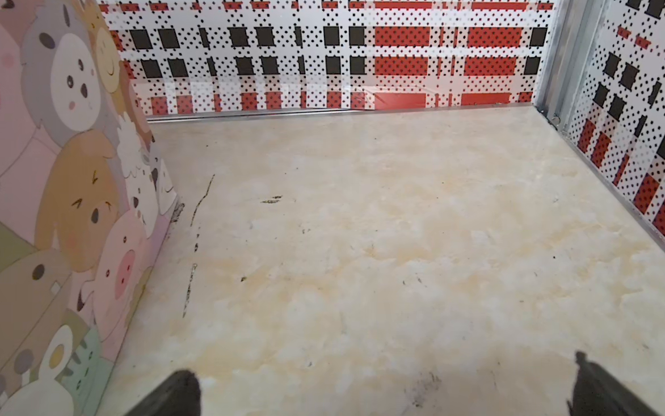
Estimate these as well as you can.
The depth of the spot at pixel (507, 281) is 0.252 m.
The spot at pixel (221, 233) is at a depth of 0.310 m.
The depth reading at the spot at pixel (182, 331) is 0.251 m.
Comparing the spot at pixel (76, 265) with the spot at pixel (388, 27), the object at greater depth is the spot at pixel (388, 27).
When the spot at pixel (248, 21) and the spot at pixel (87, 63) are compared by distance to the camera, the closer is the spot at pixel (87, 63).
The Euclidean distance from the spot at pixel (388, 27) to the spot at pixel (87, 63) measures 0.324 m.
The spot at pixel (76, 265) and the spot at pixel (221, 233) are 0.117 m apart.
